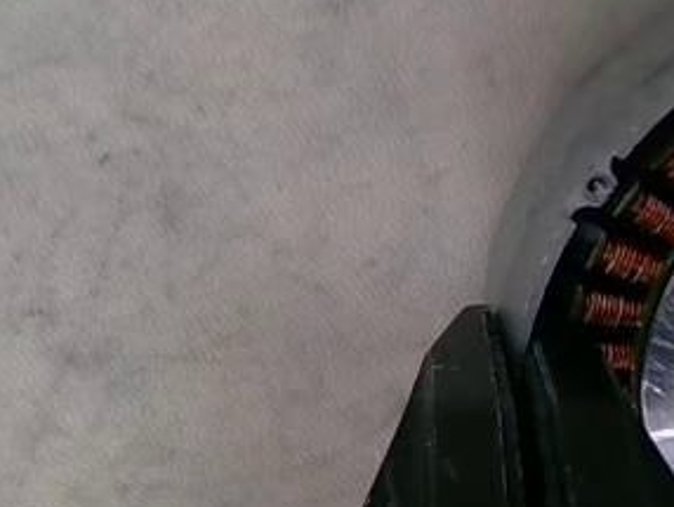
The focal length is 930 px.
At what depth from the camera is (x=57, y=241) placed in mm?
114

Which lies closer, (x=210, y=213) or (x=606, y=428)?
(x=606, y=428)

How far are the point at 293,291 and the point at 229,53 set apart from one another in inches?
1.23

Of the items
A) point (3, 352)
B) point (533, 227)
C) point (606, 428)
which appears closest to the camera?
point (606, 428)

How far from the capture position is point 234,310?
0.12 meters

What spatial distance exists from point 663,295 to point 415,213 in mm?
37

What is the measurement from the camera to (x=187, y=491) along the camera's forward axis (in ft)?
0.42

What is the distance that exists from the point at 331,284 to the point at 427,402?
1.81 inches

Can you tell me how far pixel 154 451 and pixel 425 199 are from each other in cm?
4.9

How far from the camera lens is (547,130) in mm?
119

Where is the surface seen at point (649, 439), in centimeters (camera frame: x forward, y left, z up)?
(7.3, -2.5, -1.5)

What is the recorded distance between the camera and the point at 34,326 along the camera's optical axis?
4.63 inches

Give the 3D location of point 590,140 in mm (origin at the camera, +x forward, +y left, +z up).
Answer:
(92, -26, 11)

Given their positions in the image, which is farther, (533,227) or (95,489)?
(95,489)

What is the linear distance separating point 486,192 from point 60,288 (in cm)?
5.5

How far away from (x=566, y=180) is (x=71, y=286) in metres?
0.06

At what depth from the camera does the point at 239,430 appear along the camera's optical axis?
4.99 inches

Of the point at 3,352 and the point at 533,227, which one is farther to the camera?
the point at 3,352

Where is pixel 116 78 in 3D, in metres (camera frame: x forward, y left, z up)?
(0.108, 0.025, 0.020)

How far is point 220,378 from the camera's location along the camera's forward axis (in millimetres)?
123

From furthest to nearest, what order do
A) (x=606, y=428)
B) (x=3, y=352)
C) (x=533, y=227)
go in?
(x=3, y=352), (x=533, y=227), (x=606, y=428)

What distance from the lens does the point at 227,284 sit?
0.390ft

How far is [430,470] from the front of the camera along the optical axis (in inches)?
2.79
